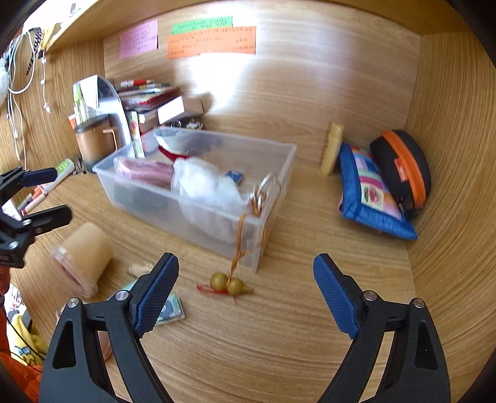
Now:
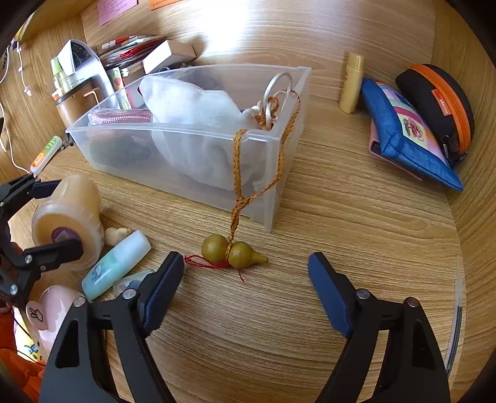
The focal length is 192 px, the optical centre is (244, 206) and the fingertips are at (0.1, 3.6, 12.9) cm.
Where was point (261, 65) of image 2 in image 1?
[258, 139]
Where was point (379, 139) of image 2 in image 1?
[343, 205]
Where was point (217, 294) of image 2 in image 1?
[218, 310]
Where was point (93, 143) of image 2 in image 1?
[117, 187]
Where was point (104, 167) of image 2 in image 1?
[124, 207]
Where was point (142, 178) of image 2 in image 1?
[160, 224]
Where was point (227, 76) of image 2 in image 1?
[230, 143]
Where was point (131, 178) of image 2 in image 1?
[150, 222]
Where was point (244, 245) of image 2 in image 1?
[238, 280]
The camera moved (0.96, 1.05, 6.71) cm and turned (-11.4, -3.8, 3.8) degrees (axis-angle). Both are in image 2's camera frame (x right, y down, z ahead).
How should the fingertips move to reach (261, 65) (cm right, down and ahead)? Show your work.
In image 1: (258, 139)
Lens distortion: too large to triangulate
Depth ≈ 17.5 cm
Right of the camera ≈ 2.0 cm
Down from the camera ≈ -16.0 cm
Offset = (right, down, depth) - fingertips = (2.0, -16.0, 17.5) - (0.1, 3.6, 12.9) = (1.9, -19.6, 4.6) cm
Would the fingertips close on that exact spot? no
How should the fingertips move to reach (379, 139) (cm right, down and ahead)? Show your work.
In image 1: (343, 205)
Lens distortion: too large to triangulate
Depth ≈ 14.3 cm
Right of the camera ≈ 13.0 cm
Down from the camera ≈ -6.4 cm
Offset = (right, down, depth) - fingertips = (13.0, -6.4, 14.3) - (0.1, 3.6, 12.9) = (12.9, -10.0, 1.4) cm
Would the fingertips close on that exact spot? no
